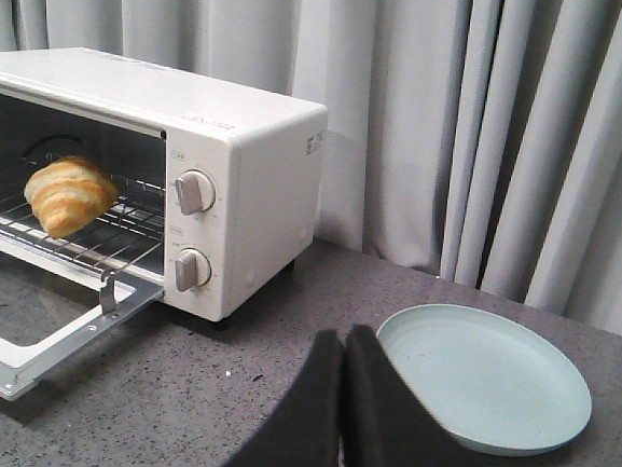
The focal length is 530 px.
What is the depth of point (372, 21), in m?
0.658
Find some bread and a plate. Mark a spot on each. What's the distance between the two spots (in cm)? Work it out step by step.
Bread: pixel (68, 192), depth ≈ 50.8 cm
Plate: pixel (492, 381), depth ≈ 51.8 cm
Difference in the image plane ≈ 44.7 cm
Depth difference = 51.8 − 50.8 = 1.0 cm
Total distance = √(difference in the image plane² + depth difference²) = √(44.7² + 1.0²) = 44.7 cm
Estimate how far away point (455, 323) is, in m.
0.593
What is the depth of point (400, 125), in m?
0.687
